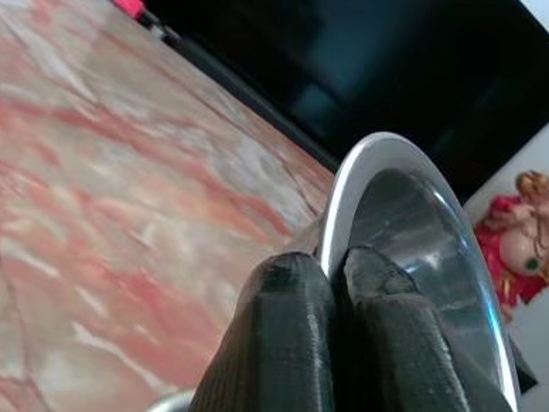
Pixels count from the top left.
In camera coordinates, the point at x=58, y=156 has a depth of 42.0 centimeters.
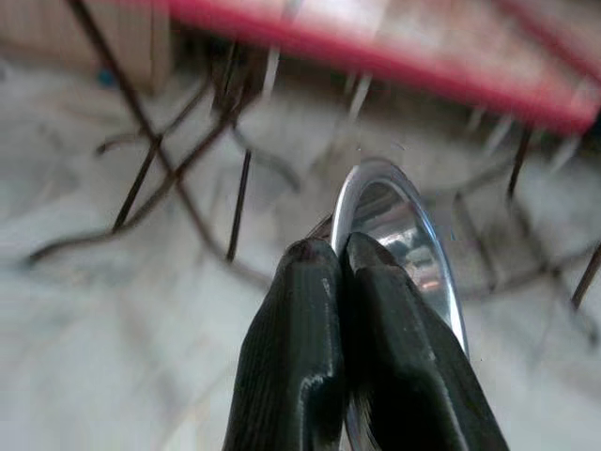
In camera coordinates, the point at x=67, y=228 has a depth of 92.9 centimeters.
